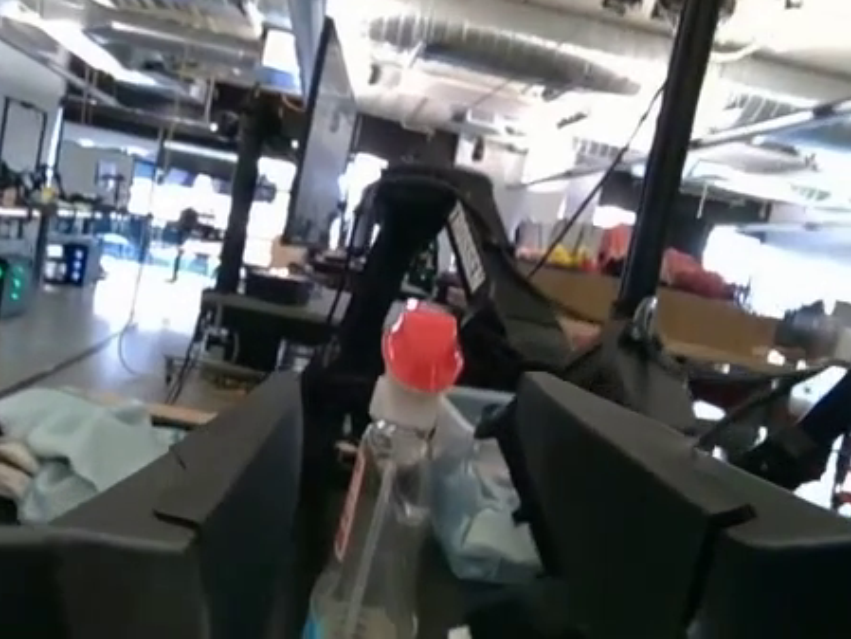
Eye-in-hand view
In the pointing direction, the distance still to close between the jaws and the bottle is 11.4 cm.
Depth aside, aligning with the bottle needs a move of 0.6 cm left and 15.5 cm down.
